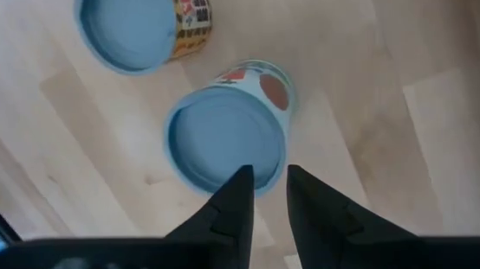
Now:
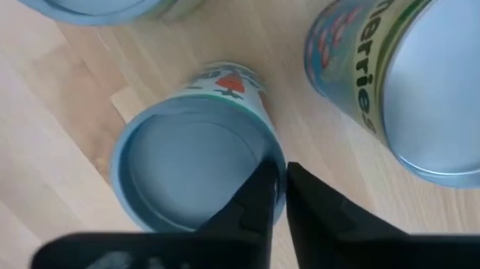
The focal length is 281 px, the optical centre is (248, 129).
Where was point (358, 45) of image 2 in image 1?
out of view
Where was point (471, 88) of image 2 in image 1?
out of view
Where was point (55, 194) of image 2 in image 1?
hidden
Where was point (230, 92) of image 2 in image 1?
moved
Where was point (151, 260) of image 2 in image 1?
on the gripper
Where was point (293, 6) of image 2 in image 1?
out of view
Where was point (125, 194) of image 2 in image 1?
moved
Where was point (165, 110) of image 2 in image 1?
moved
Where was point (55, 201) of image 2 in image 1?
hidden
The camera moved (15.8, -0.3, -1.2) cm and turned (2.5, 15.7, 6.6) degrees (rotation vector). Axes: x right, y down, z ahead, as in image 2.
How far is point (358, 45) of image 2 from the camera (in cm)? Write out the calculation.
Same point in image 1: out of view, so can't triangulate
Depth ~ 10.0 cm
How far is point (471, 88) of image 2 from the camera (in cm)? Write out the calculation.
Same point in image 1: out of view, so can't triangulate
Depth ~ 8.2 cm
